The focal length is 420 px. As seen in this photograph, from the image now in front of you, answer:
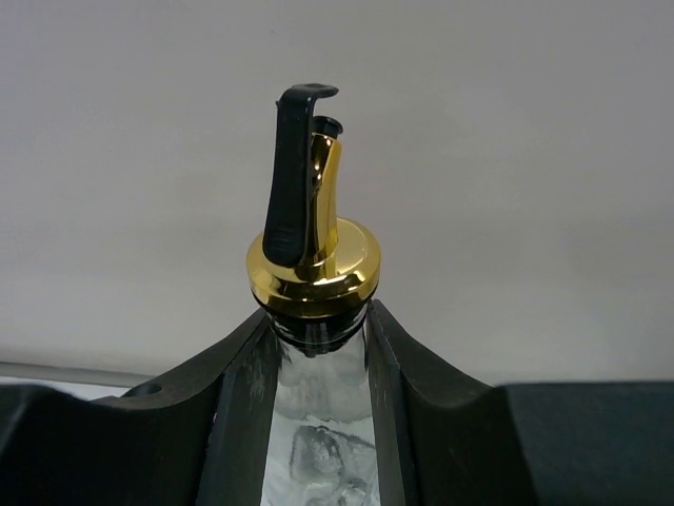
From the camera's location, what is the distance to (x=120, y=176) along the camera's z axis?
0.373 metres

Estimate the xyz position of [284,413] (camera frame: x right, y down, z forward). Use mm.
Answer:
(-16, 47, 125)

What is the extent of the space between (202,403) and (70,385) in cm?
70.3

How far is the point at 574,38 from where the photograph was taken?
0.251 meters

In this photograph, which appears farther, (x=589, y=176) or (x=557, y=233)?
(x=557, y=233)

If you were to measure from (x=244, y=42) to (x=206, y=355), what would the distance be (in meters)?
0.252

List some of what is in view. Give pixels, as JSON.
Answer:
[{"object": "tall clear bottle", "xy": [319, 432]}]

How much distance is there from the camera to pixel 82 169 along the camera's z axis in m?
0.373

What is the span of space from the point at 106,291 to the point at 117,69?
28.6cm

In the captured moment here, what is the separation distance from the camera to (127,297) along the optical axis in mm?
498

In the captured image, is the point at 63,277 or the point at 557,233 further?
the point at 63,277

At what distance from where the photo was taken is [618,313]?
40.1 cm

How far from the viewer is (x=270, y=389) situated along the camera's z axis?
0.120 meters

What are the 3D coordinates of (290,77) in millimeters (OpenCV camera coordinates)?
(-35, -126, 293)

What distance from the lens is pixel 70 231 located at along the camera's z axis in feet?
1.416

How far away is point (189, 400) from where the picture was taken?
0.065 metres

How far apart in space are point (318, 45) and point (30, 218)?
1.173 feet

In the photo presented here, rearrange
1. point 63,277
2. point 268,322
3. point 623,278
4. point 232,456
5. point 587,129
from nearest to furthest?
point 232,456 < point 268,322 < point 587,129 < point 623,278 < point 63,277
